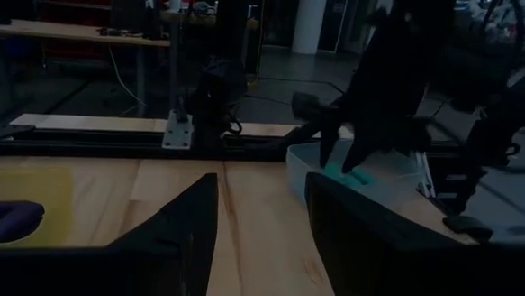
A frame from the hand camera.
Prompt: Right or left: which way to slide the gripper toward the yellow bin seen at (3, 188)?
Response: Left.

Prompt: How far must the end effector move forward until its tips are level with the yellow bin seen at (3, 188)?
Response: About 19.9 cm.

